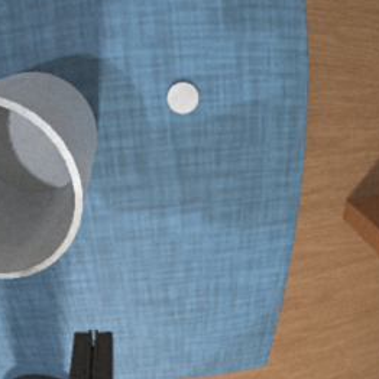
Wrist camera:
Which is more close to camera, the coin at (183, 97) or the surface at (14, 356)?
The coin at (183, 97).
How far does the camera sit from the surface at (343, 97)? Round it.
111 centimeters.
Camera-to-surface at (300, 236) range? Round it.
131 centimeters.
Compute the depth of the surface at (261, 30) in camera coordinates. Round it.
21 centimeters.
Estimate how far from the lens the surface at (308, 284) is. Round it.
143 centimeters.
